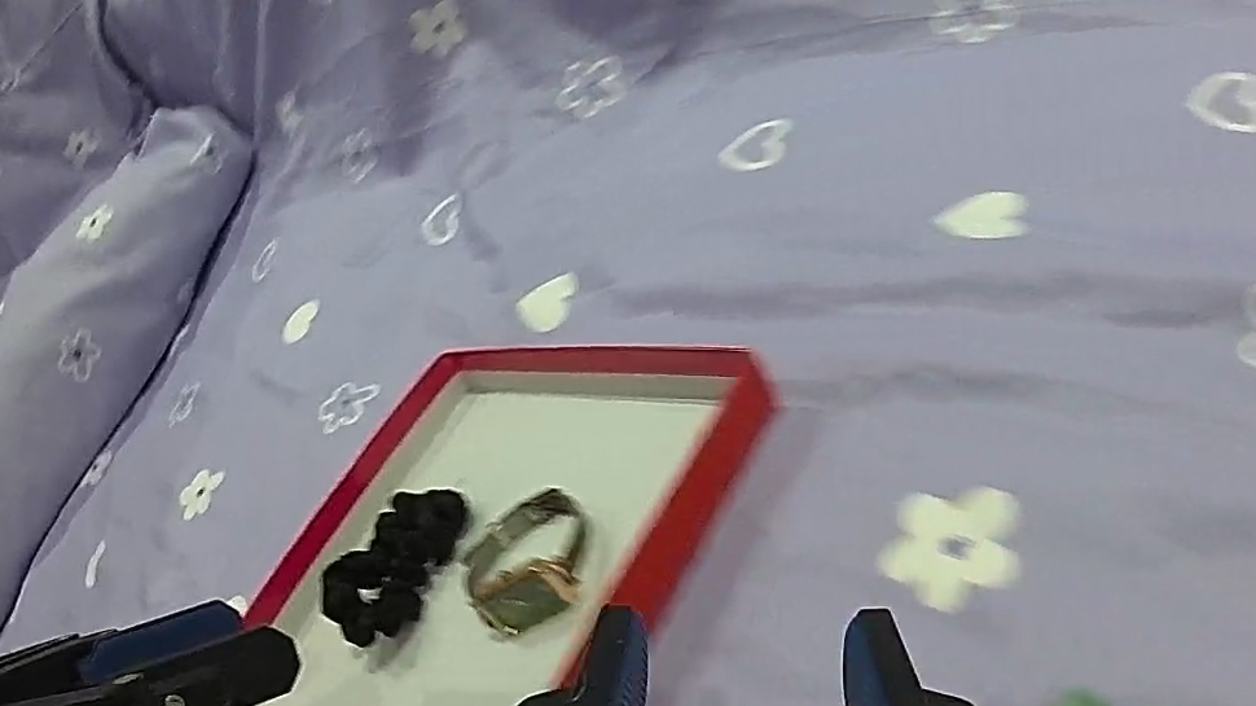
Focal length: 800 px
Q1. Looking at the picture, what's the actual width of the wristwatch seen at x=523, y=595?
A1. About 5.2 centimetres

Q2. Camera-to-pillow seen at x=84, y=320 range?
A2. About 55.6 centimetres

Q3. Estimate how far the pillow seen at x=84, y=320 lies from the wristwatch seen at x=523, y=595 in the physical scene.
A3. About 61.6 centimetres

